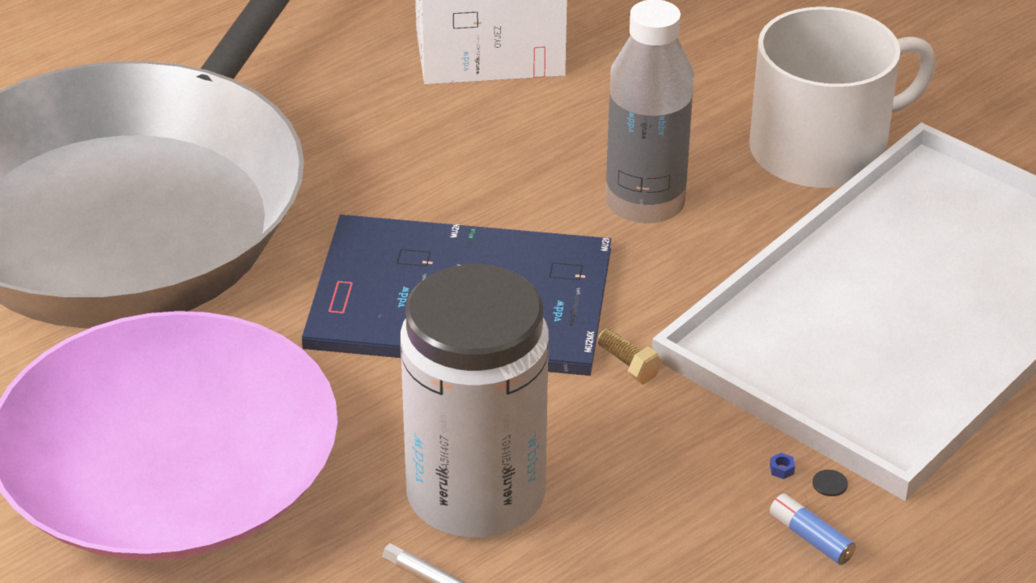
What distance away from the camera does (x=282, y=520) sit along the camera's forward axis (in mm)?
1229

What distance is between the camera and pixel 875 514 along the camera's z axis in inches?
48.61

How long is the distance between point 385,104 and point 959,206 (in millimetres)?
388

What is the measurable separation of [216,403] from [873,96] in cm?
45.8

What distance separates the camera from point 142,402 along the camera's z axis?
4.221 feet

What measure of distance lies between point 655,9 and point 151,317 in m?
0.353

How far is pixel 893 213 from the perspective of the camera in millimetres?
1432

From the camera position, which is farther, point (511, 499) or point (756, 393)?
point (756, 393)

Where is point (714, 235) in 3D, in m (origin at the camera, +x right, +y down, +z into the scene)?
(0.124, -0.035, 1.419)

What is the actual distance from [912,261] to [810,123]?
0.361ft

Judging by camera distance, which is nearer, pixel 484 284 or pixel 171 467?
pixel 484 284

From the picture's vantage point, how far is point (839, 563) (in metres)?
1.202

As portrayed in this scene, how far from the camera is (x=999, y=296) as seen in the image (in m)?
1.370

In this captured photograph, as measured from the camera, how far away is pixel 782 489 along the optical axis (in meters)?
1.249

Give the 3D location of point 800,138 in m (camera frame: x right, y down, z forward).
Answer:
(0.180, -0.098, 1.436)

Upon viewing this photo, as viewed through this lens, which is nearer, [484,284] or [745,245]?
[484,284]

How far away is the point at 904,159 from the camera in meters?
1.476

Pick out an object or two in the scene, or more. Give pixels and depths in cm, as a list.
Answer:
- coin [830, 482]: 125.0 cm
- tray [881, 313]: 135.8 cm
